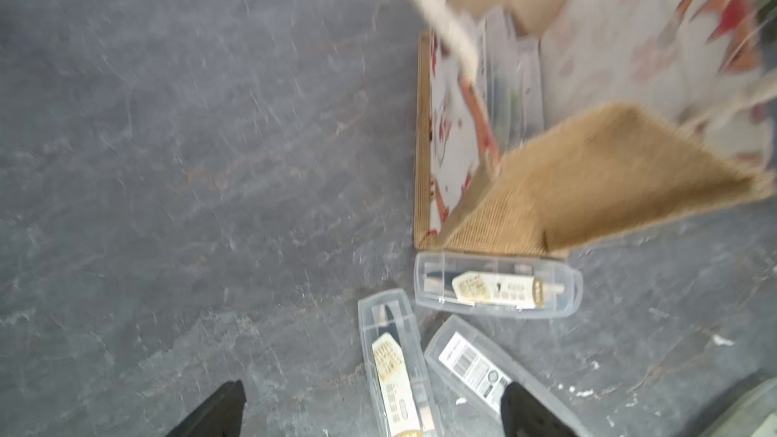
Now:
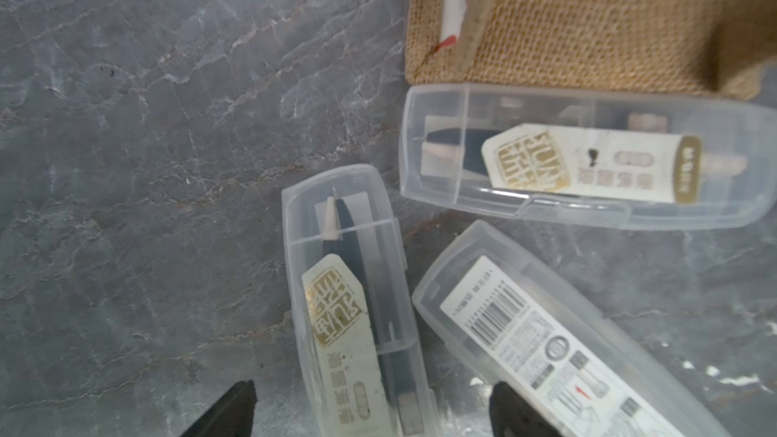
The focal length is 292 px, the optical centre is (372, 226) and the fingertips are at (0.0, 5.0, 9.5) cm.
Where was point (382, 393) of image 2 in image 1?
[413, 405]
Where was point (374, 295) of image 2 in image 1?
[406, 353]
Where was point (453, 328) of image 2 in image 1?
[445, 368]
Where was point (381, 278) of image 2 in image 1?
[408, 345]
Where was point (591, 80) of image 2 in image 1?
[496, 251]
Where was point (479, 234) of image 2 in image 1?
[454, 321]
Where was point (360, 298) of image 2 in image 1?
[400, 355]
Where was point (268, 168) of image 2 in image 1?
[346, 288]
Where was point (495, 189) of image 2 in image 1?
[459, 300]
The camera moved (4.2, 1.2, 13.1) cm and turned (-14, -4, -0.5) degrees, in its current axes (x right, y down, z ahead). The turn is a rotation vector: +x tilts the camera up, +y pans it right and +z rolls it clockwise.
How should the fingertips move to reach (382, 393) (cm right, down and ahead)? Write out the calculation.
In image 1: (413, 405)
Lens distortion: small, but non-square pixels can throw off triangulation
Depth by eye ≈ 10.8 cm
Right of the camera ≈ 0.4 cm
Down from the camera ≈ 5.8 cm
From the fingertips = (right, down, depth) - fingertips = (0.4, 5.8, 10.8) - (0.0, 5.0, 9.5) = (0.4, 0.8, 1.3) cm
Between the fingers? maybe
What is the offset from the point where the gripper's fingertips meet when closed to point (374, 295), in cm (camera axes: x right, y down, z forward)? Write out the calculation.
In image 1: (406, 353)
Lens distortion: small
Without the rotation = (406, 353) rotated by (14, 4, 0.5) degrees = (423, 276)
Parallax in x = 423 - 374 = 49 px
Pixels from centre = 423 - 372 = 51 px
Depth = (focal length * move right - pixels from centre * move ahead) / parallax = (292 * 4.2 - 51 * 13.1) / 49 = (1226.4 - 668.1) / 49 = 558.3 / 49 = 11.4 cm
Right of the camera = (x - centre x) * depth / focal length = (374 - 372) * 11.4 / 292 = 0.1 cm
Down from the camera = (y - centre y) * depth / focal length = (295 - 226) * 11.4 / 292 = 2.7 cm
From the fingertips = (right, down, depth) - fingertips = (0.1, 2.7, 11.4) - (0.0, 5.0, 9.5) = (0.1, -2.3, 1.9) cm
Between the fingers? no
